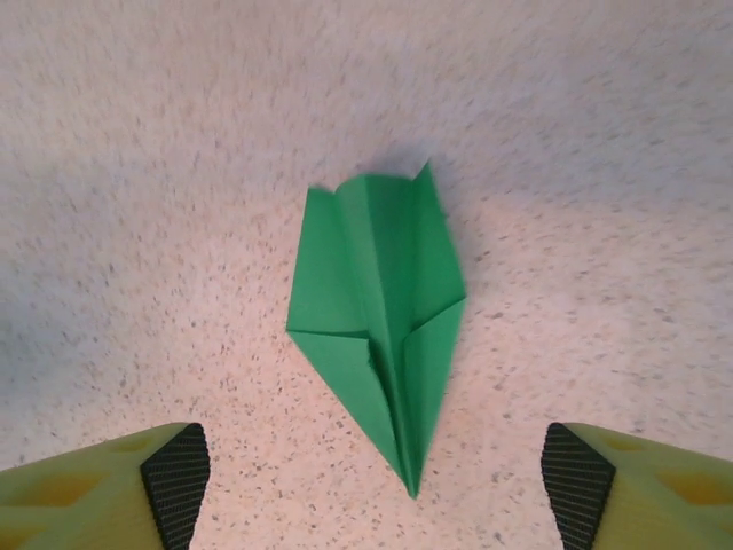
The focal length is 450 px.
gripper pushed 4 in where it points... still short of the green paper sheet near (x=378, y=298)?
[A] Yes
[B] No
A
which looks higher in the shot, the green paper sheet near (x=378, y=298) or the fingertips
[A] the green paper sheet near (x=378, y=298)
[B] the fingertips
A
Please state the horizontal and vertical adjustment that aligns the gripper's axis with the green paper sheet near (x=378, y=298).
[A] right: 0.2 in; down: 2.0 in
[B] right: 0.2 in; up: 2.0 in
A
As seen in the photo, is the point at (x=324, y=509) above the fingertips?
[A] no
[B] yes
A
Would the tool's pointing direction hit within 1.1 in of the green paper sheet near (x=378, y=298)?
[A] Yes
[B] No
B
